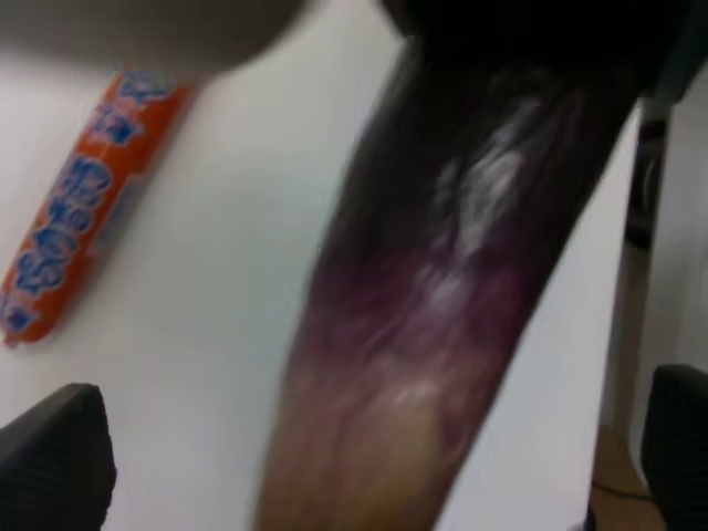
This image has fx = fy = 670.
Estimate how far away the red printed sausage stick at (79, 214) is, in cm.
28.0
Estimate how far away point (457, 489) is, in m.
0.307
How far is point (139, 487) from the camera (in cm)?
31.3
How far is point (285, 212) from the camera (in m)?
0.294
